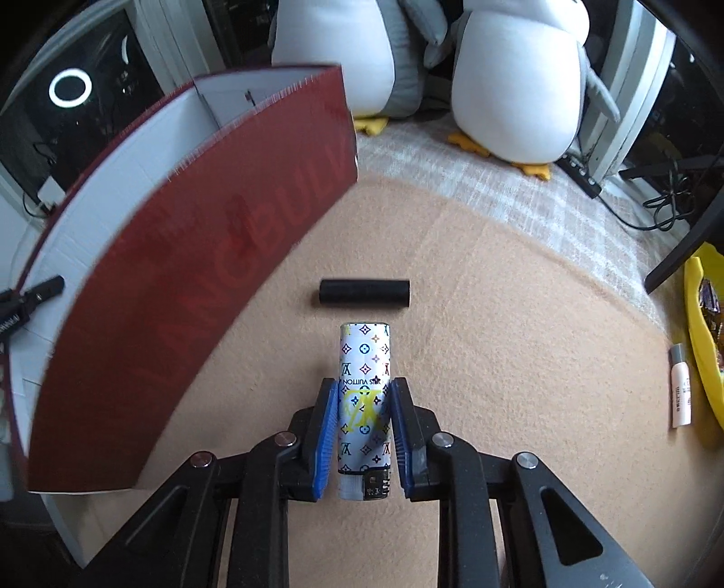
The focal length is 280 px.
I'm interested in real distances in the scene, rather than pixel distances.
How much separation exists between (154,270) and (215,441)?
10.9 centimetres

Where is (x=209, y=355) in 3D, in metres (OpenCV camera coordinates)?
(-0.102, 0.028, 0.163)

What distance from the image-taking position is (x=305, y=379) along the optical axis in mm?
155

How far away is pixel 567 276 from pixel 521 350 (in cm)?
7.6

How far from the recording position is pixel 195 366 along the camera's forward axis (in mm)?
154

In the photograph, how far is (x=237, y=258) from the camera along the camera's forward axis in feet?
0.476

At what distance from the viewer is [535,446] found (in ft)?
0.421

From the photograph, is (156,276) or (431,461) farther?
(156,276)

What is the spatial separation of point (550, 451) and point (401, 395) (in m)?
0.115

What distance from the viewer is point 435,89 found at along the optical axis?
0.247 meters

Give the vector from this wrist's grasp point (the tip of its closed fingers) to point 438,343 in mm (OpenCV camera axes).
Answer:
(42, -19, 28)

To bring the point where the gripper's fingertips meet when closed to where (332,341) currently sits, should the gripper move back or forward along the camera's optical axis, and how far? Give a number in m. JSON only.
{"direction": "forward", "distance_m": 0.033}

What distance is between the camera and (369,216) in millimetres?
195

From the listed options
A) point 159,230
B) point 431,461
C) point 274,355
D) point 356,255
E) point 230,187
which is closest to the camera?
point 431,461

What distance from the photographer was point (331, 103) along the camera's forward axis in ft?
0.426

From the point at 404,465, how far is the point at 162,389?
0.149 meters

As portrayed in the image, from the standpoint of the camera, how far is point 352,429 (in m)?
0.106

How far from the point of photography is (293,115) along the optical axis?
115 millimetres

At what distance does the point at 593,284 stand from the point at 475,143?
6.54 inches

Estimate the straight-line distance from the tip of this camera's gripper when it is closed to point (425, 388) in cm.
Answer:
3.8

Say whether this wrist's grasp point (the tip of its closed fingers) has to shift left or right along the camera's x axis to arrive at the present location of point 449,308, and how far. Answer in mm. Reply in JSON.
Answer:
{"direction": "right", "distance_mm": 51}

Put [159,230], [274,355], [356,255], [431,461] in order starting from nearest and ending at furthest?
1. [431,461]
2. [159,230]
3. [274,355]
4. [356,255]

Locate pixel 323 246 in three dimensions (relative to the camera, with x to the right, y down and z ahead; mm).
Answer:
(-28, -47, 188)

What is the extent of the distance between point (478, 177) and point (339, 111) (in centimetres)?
13.4

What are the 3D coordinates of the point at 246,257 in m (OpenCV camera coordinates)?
(-0.069, -0.033, 0.151)
